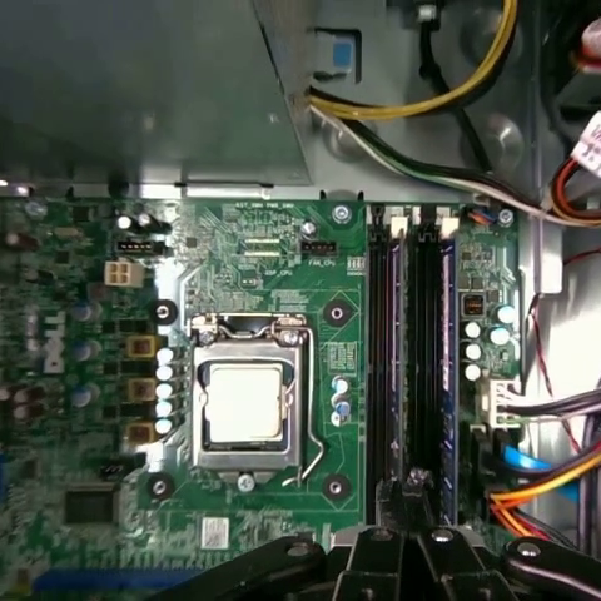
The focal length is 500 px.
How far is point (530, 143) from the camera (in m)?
0.23
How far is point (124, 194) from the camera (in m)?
0.23
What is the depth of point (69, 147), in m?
0.18
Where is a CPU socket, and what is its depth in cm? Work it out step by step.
Location: (252, 359)
Endpoints: (251, 314), (251, 471)
Apparent size = 471 - 314 = 157 px
True size ≈ 6.7 cm
Depth = focal length * true size / apparent size = 500 * 6.7 / 157 = 21.3 cm
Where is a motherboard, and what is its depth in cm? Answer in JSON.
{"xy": [207, 372], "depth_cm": 21.1}
